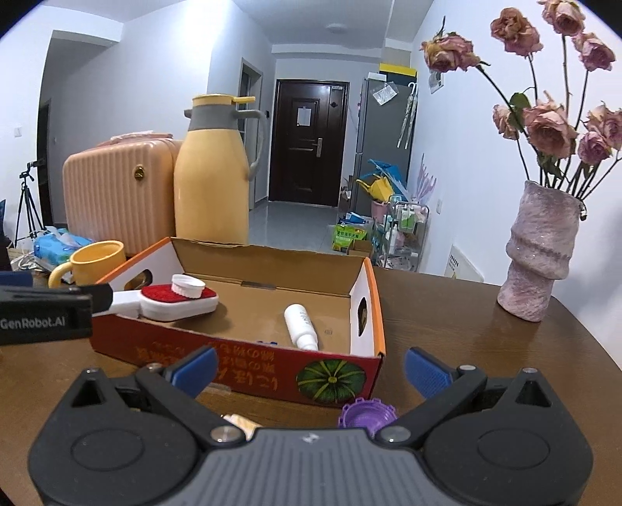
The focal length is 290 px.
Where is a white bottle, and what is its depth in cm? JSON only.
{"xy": [303, 334], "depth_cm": 31.5}
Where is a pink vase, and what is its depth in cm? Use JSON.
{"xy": [545, 229], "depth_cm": 35.4}
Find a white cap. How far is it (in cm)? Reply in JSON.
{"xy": [189, 287], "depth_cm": 30.9}
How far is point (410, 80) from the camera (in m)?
2.34
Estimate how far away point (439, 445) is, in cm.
5.0
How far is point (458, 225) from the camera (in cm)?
135.1
